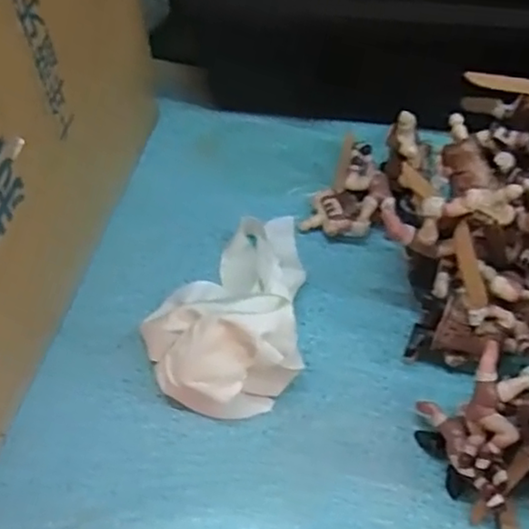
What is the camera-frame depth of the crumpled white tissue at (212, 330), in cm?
35.7
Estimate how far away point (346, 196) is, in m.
0.386
